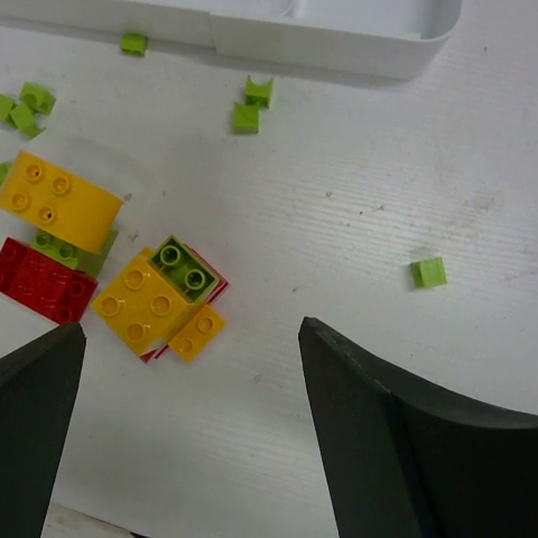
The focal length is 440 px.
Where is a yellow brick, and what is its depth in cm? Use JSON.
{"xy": [45, 195], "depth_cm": 21.8}
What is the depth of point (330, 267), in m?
0.274
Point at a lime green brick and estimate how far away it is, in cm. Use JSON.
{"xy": [36, 95], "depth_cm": 29.0}
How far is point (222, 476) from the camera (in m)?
0.275
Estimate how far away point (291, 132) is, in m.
0.282
